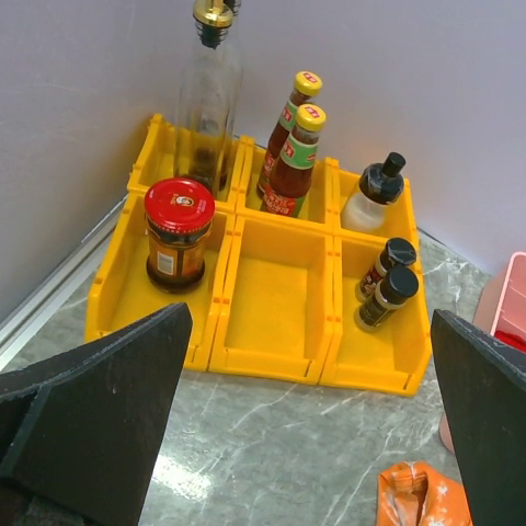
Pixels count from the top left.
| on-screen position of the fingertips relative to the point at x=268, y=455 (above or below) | Above. |
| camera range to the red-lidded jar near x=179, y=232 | 407 mm. |
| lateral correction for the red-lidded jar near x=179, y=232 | Left. |
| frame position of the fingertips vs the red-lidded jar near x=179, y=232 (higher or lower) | Lower. |
